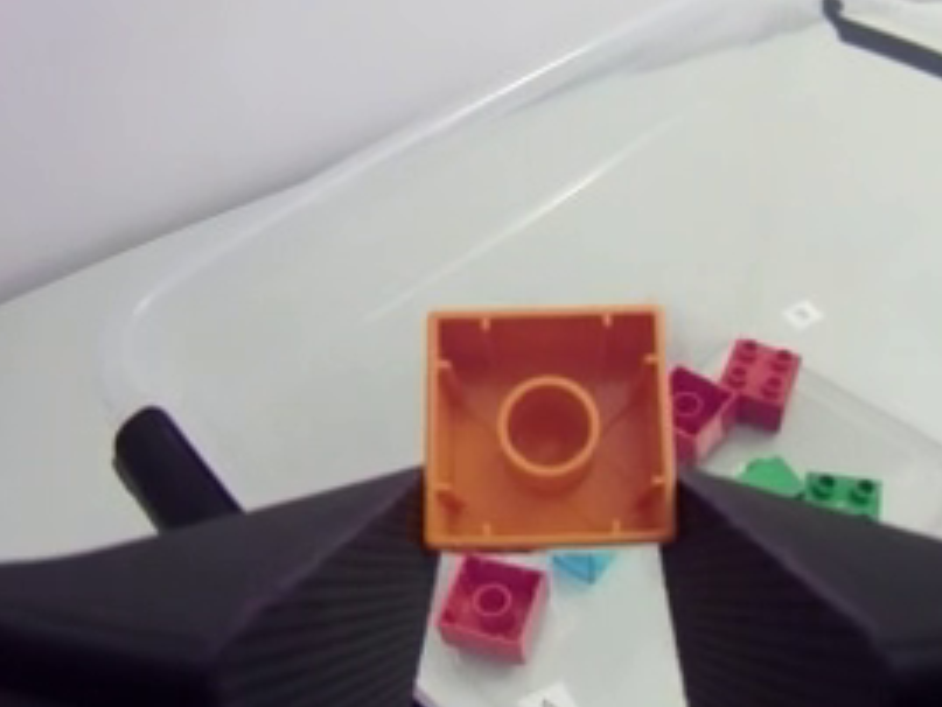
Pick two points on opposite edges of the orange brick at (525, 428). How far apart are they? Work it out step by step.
Real span ≈ 3.1 cm
Edges: (426, 431), (671, 426)
Span in pixels = √((671 - 426)² + (431 - 426)²) = 245 px
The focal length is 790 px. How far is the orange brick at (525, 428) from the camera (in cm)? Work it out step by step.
Depth = focal length · real span / span in pixels = 790 · 3.1 / 245 = 10.0 cm
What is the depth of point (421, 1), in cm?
49.5
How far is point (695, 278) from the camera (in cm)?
33.3
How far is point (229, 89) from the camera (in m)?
0.464
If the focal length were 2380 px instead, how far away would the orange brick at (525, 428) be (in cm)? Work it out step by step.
Depth = focal length · real span / span in pixels = 2380 · 3.1 / 245 = 30.1 cm
